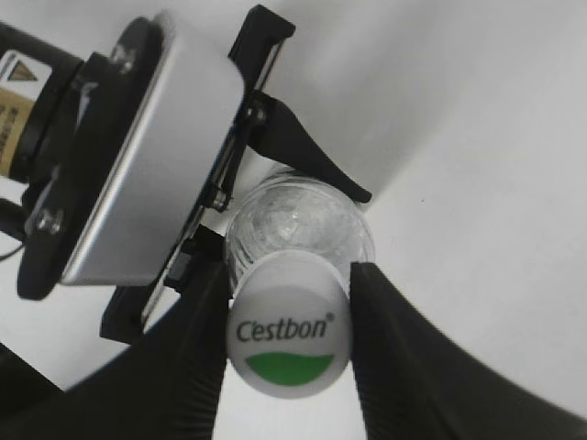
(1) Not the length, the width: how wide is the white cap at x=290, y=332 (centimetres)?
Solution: Approximately 2.9 centimetres.
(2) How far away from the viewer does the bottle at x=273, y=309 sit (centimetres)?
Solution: Approximately 10.3 centimetres.
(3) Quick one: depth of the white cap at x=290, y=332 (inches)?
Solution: Approximately 4.1 inches.
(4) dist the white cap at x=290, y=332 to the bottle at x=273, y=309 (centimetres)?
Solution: Approximately 0.6 centimetres.
